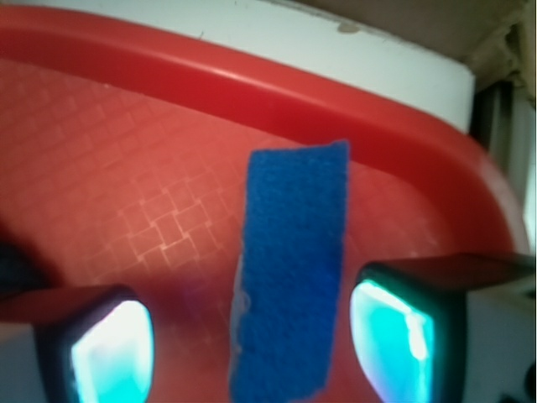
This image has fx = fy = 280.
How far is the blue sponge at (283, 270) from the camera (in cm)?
7.4
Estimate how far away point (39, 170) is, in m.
0.09
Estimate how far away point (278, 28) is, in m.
0.10
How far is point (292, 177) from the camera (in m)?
0.07
